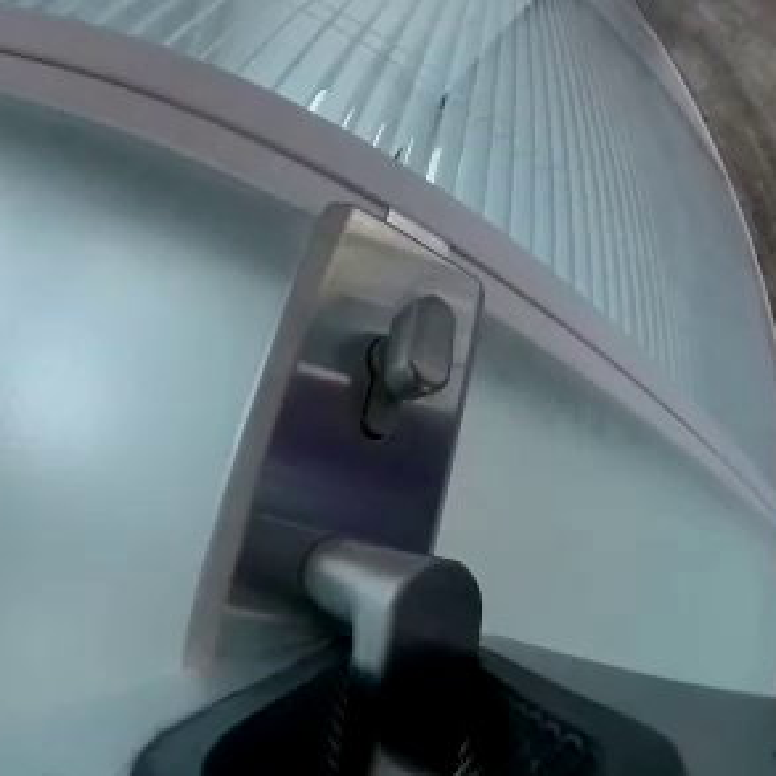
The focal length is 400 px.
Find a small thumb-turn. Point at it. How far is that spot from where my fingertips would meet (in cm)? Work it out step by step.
Where the fingertips would meet: at (416, 624), depth ≈ 11.0 cm
Small thumb-turn: at (419, 358), depth ≈ 10.8 cm
Forward = object depth − fingertip depth = 10.8 − 11.0 = -0.2 cm
Right of the fingertips ≈ 0.1 cm
Down from the fingertips ≈ -7.6 cm
Distance = √(forward² + right² + down²) = √((-0.2)² + 0.1² + (-7.6)²) = 7.6 cm
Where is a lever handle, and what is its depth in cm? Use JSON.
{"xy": [388, 594], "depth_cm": 8.3}
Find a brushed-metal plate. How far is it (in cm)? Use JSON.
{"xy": [319, 427], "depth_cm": 11.2}
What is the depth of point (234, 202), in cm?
15.7
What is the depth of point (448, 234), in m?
0.183
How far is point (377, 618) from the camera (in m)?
0.083
